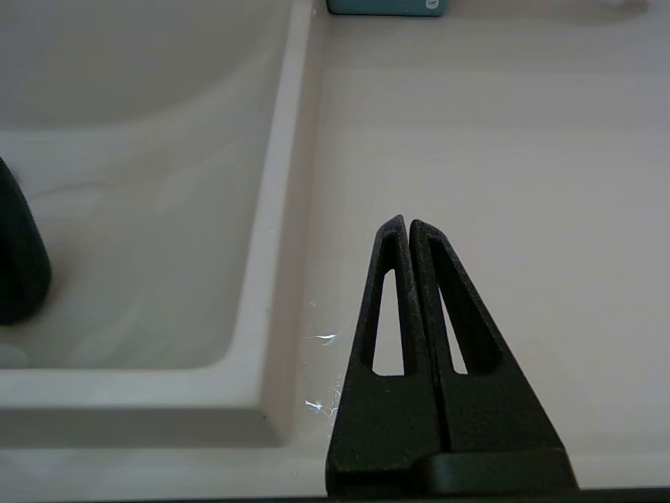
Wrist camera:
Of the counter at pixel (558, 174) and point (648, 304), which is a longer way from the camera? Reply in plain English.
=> In this photo, of the counter at pixel (558, 174) and point (648, 304), the more distant one is the counter at pixel (558, 174).
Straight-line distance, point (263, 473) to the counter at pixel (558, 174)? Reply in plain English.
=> The distance of point (263, 473) from the counter at pixel (558, 174) is about 28.1 centimeters.
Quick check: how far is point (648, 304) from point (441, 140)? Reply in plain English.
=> The vector from point (648, 304) to point (441, 140) has a length of 18.6 centimeters.
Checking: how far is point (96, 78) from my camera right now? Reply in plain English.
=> In this image, the depth of point (96, 78) is roughly 42.0 centimeters.
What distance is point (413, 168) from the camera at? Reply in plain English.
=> From the viewpoint of this photo, point (413, 168) is 33.4 centimeters away.
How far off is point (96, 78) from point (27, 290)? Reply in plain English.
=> Taking depth into account, point (27, 290) and point (96, 78) are 21.5 centimeters apart.
